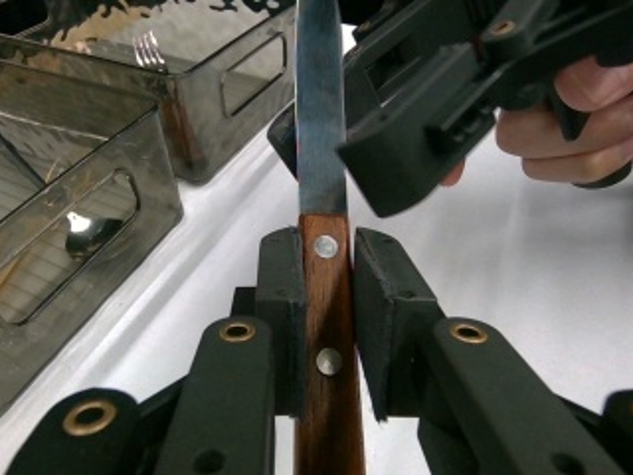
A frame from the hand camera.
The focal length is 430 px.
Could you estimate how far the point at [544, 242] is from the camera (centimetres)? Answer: roughly 25.6 centimetres
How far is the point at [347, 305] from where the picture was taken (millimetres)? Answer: roughly 86 millimetres
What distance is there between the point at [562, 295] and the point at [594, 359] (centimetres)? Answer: roughly 3.5 centimetres
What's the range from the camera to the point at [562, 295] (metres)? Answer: roughly 0.231 metres
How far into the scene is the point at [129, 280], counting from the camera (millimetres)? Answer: roughly 226 millimetres
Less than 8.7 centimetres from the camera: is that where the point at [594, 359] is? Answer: nope
